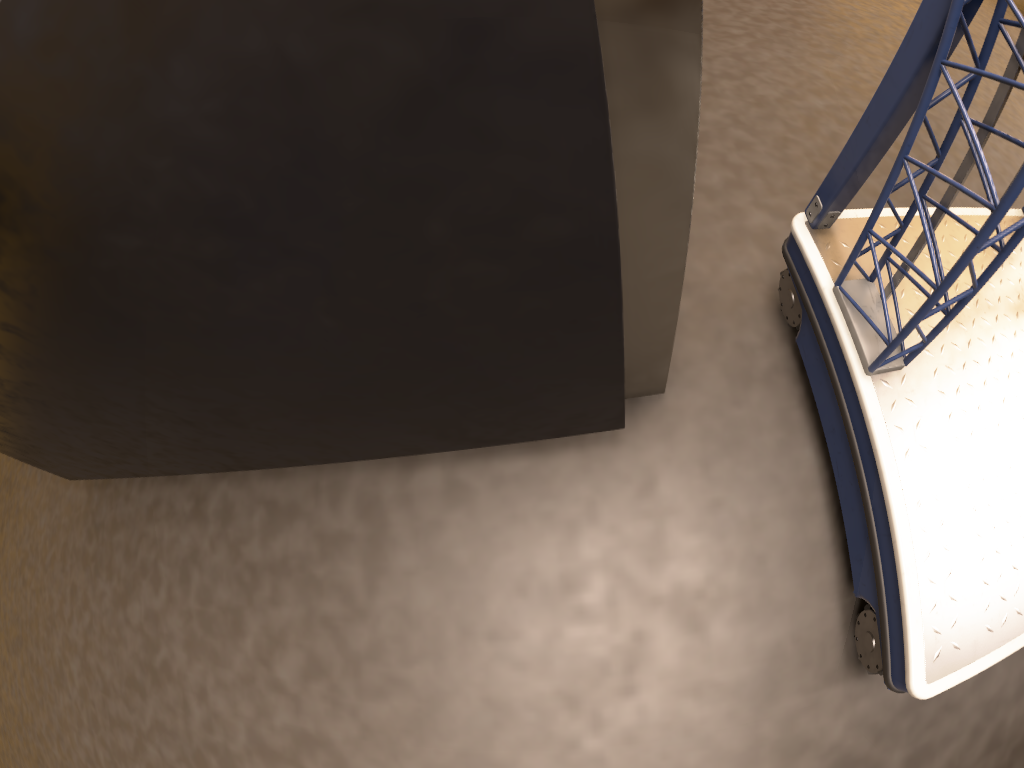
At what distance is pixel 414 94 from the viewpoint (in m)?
0.16

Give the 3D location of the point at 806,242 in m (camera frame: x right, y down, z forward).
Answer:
(0.378, -0.182, 0.500)

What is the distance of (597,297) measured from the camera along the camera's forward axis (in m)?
0.31

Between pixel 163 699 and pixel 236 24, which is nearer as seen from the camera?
pixel 236 24

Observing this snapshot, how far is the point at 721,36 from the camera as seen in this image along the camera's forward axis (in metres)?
1.02

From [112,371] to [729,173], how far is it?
1025mm

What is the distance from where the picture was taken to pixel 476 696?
53.8cm

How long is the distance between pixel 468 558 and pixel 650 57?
0.61 m

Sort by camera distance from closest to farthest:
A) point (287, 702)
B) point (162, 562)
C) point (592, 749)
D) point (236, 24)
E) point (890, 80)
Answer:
point (236, 24) → point (890, 80) → point (592, 749) → point (287, 702) → point (162, 562)

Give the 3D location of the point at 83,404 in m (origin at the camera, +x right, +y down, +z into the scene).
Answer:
(-0.530, 0.025, 0.406)

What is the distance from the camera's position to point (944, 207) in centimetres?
27.9

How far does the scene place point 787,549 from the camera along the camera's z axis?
52.4 centimetres

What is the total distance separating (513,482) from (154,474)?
2.268 ft

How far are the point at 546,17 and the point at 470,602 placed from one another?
0.64m

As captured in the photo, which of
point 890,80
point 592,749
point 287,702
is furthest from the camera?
point 287,702

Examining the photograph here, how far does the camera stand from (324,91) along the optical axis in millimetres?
156

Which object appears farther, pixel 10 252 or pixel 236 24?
pixel 10 252

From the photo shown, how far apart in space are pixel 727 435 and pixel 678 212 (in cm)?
38.8

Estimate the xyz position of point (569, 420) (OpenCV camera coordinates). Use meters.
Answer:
(0.065, 0.041, 0.524)

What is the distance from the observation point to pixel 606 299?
31.1cm

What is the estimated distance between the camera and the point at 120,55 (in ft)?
0.36

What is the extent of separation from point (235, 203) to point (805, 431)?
69.9cm
